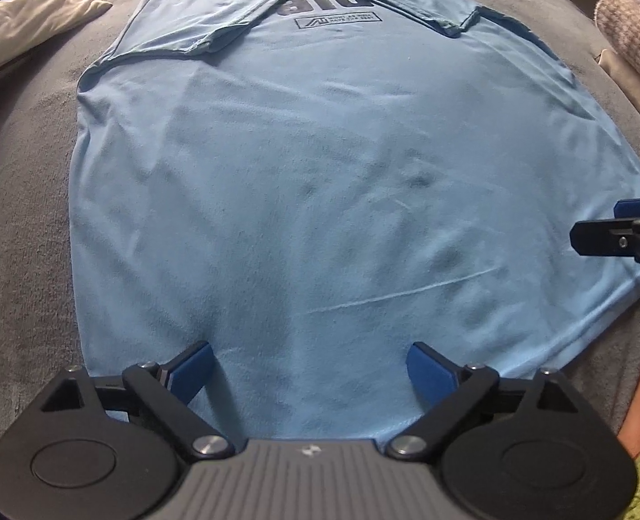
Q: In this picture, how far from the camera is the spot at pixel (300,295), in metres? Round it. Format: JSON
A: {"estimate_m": 0.16}
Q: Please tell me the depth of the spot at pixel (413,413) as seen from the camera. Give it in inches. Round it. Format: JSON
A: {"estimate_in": 6}
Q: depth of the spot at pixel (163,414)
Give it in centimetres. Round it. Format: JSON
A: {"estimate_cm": 7}
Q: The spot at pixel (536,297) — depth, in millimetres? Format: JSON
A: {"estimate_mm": 164}
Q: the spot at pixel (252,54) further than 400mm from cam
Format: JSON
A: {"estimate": false}
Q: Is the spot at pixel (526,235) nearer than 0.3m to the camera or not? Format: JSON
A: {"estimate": true}
